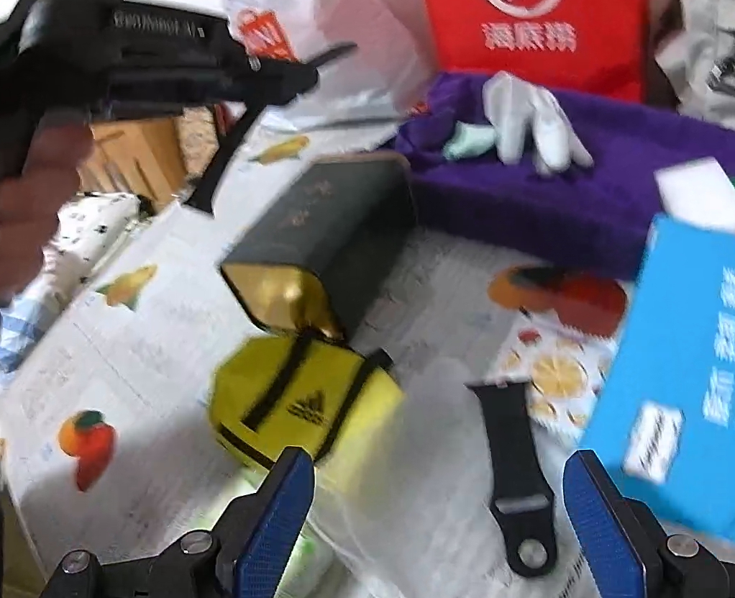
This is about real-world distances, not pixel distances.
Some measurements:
**Question:** dist the point at <165, 424> to the point at <516, 464>? Reply in plain English.
**Answer:** Measured in 3D, the distance from the point at <165, 424> to the point at <516, 464> is 0.214 m.

**Question:** dist the point at <727, 473> to the point at <697, 72>? Reply in plain English.
**Answer:** Measured in 3D, the distance from the point at <727, 473> to the point at <697, 72> is 0.382 m.

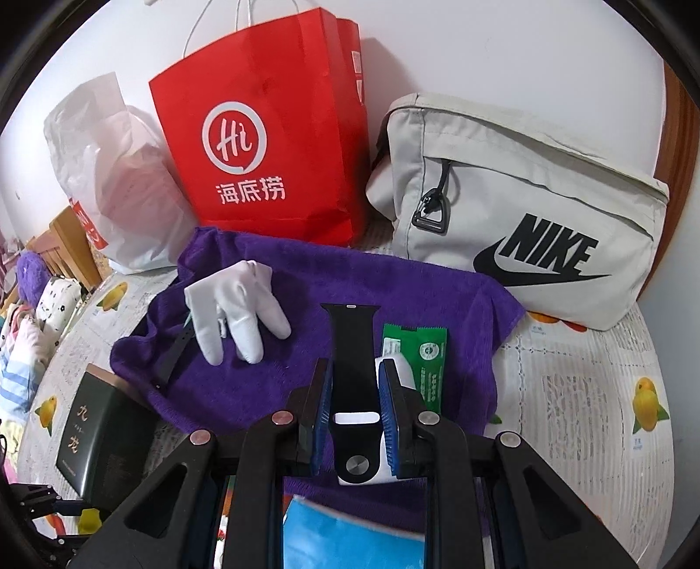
**Question:** dist the point at <220, 129> to the point at <258, 87>? Reply in plain English.
**Answer:** Measured in 3D, the distance from the point at <220, 129> to the point at <258, 87> is 0.066 m.

**Question:** dist the point at <246, 172> to the point at <144, 233>? Reply in plain English.
**Answer:** Measured in 3D, the distance from the point at <246, 172> to the point at <144, 233> is 0.186 m.

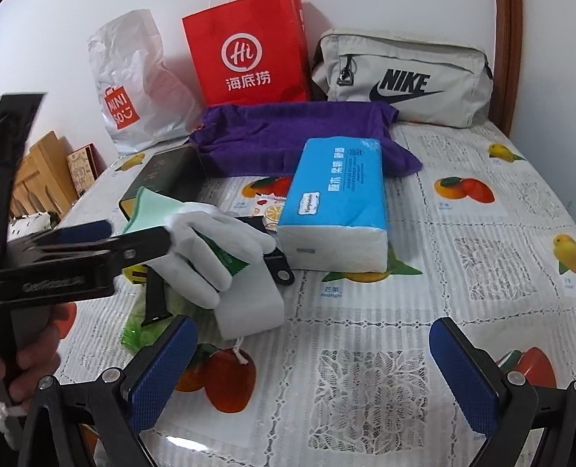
**Question:** dist the point at <431, 364> to the point at <397, 201>? Reply in plain English.
**Answer:** Measured in 3D, the distance from the point at <431, 364> to the point at <397, 201> is 0.190 m.

**Question:** dist the point at <276, 164> to the point at <218, 414>? Reply in plain English.
**Answer:** Measured in 3D, the distance from the point at <276, 164> to the point at <218, 414> is 0.301 m.

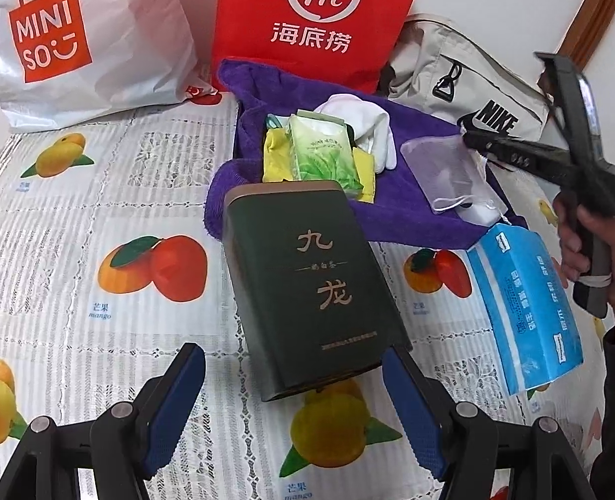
**Question:** dist the point at <229, 86> to the point at <349, 463>? Reply in plain English.
**Answer:** Measured in 3D, the distance from the point at <229, 86> to the point at <349, 463> is 0.349 m.

**Question:** dist the point at <368, 131> to the point at <257, 289>? Reply in plain English.
**Answer:** Measured in 3D, the distance from the point at <368, 131> to the point at <257, 289> is 0.205 m.

